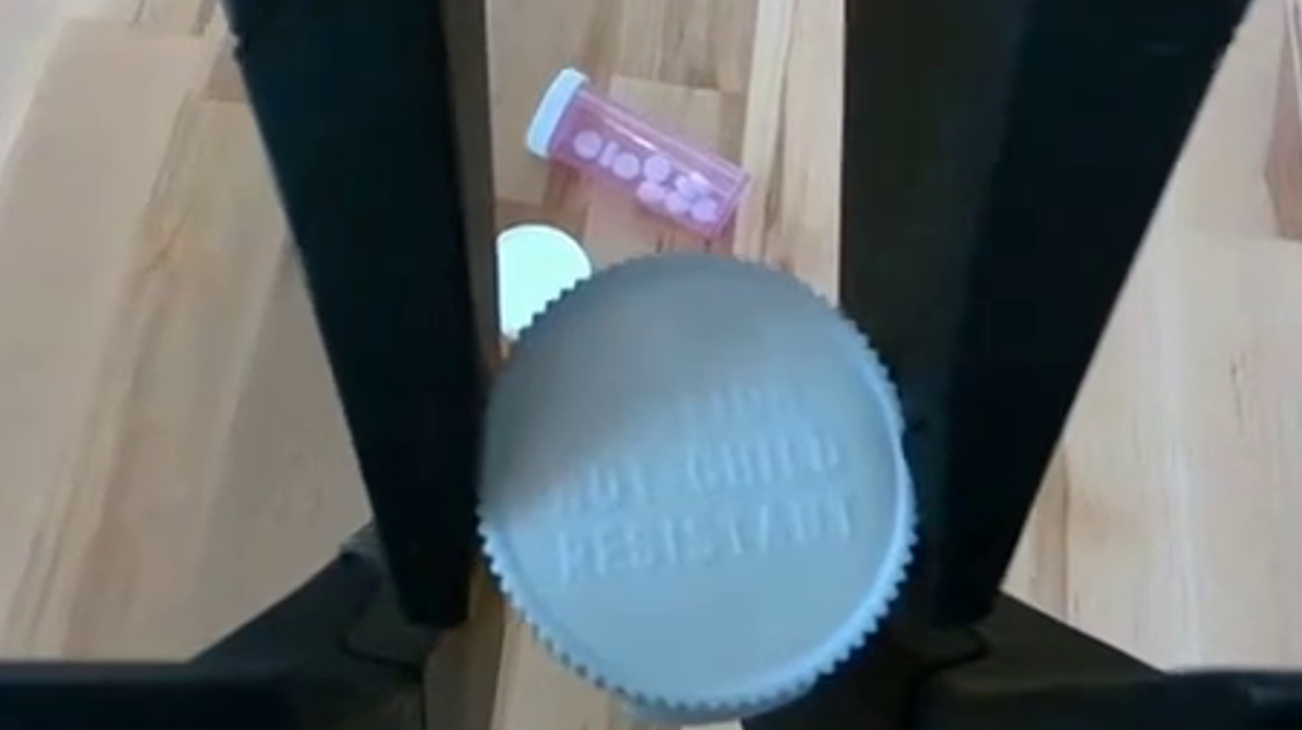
The direct distance between the pink bottle at pixel (590, 134) and the white cap at pixel (697, 486) works out to 22.8 cm.
Seen from the camera, the white cap at pixel (697, 486) lies at a depth of 6.3 cm.
Taking its longest dimension, the pink bottle measures about 6.5 cm.
In reality, the pink bottle is 2.1 cm wide.
Side to side, the width of the white cap at pixel (697, 486) is about 3.1 cm.
